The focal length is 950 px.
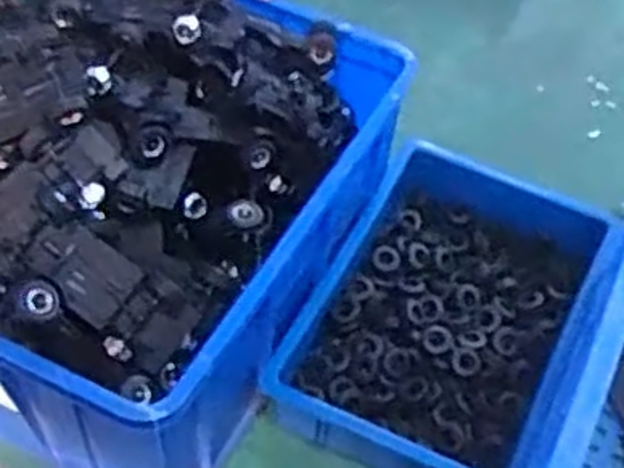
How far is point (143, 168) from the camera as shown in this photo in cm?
90.7

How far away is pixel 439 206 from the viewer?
1.314 meters

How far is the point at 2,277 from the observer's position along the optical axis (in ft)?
2.840

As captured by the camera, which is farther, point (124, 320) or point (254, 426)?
point (254, 426)

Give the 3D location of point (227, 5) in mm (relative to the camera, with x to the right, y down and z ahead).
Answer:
(-85, -228, 975)

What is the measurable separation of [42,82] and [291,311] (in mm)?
385

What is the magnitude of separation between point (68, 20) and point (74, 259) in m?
0.240

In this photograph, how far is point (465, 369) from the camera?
114.7 cm

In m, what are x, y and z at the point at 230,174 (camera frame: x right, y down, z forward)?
(-0.096, -0.069, 1.127)

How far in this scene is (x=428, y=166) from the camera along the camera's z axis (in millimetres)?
1304

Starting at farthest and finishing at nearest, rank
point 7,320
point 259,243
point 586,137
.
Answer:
point 586,137
point 259,243
point 7,320

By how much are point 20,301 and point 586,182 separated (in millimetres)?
933

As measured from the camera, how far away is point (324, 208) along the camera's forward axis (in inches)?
40.68

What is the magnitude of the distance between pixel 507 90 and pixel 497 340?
52.7 centimetres

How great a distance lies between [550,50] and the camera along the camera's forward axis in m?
1.605

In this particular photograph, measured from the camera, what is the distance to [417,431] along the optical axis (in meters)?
1.115

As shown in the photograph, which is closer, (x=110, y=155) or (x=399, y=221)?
(x=110, y=155)

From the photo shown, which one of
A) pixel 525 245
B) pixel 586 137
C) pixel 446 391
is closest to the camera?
pixel 446 391

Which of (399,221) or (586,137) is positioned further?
(586,137)

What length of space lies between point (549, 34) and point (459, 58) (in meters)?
0.164

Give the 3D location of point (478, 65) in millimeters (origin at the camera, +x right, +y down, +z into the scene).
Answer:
(271, -274, 1586)

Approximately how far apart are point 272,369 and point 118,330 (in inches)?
9.62

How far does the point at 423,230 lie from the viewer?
50.55 inches
